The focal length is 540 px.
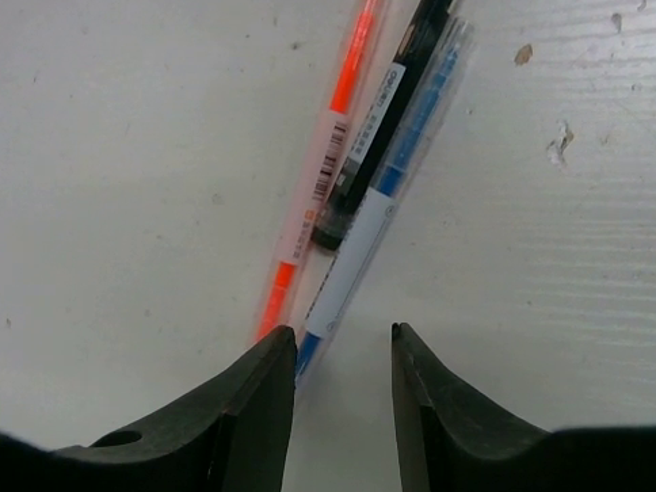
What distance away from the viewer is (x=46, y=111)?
0.213m

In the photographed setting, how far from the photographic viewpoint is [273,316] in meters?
0.178

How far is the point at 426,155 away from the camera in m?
0.158

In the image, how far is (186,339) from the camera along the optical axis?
193 mm

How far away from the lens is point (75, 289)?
0.212 metres

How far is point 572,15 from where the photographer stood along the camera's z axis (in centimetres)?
14.2

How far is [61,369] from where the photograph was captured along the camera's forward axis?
0.217 metres

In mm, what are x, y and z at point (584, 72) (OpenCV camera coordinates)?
(69, -47, 141)

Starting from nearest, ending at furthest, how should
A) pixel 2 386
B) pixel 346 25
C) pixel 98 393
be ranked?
pixel 346 25, pixel 98 393, pixel 2 386

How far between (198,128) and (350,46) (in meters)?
0.059

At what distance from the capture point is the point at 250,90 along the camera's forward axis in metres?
0.179

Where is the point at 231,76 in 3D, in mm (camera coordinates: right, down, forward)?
(-32, -56, 182)

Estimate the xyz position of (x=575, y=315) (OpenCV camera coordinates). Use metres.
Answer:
(0.069, 0.019, 0.144)

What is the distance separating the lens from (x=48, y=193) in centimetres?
21.4

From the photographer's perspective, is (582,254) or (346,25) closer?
(582,254)

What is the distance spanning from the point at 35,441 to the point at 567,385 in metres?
0.208

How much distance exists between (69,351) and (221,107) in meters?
0.114

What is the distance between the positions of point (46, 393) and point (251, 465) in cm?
16.8

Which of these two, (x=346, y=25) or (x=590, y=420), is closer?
(x=590, y=420)

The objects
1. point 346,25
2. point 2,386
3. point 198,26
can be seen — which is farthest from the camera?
point 2,386

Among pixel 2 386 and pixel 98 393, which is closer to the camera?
pixel 98 393

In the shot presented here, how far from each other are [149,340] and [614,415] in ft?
0.513

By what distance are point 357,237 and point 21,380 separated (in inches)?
6.30
